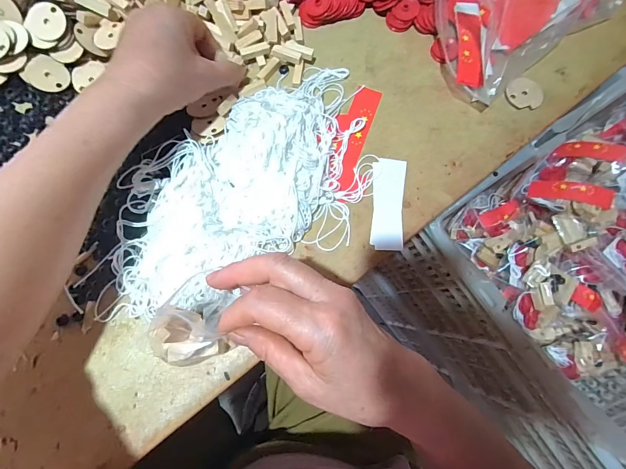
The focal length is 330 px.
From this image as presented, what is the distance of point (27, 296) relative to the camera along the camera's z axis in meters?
0.208

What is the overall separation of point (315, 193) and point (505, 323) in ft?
0.923

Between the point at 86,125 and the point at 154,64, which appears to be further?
the point at 154,64

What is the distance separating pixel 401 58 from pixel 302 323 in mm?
319

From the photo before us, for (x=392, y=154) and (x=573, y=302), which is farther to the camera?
(x=573, y=302)

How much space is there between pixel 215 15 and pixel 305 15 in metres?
0.097

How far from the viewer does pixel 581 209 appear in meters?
0.405

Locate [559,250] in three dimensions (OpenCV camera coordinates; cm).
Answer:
(33.9, 2.2, 45.4)

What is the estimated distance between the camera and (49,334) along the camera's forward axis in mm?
288

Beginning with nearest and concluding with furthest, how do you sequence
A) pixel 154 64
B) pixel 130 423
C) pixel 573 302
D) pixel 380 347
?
pixel 380 347 < pixel 154 64 < pixel 130 423 < pixel 573 302

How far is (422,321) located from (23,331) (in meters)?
0.631

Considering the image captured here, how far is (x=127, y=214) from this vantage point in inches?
11.51

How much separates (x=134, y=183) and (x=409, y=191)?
0.255 metres

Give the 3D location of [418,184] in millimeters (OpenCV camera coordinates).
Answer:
(104, -50, 328)

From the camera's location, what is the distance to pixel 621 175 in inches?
15.95

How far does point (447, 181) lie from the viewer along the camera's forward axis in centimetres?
32.9

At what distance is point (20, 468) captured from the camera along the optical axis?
264 millimetres

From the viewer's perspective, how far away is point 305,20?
36.5 centimetres

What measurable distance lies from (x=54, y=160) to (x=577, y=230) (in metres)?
0.548

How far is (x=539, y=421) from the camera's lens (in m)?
0.497

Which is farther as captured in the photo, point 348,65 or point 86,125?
point 348,65

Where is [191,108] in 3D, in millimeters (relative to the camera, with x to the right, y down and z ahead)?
(-120, -125, 326)

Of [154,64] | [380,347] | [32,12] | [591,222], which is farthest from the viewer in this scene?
[591,222]
